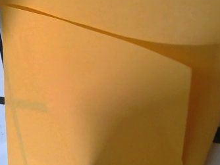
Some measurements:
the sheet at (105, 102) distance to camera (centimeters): 8.0
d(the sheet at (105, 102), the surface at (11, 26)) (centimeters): 5.4
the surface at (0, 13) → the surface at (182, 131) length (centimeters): 8.8
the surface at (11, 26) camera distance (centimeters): 10.4
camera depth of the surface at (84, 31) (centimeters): 7.9
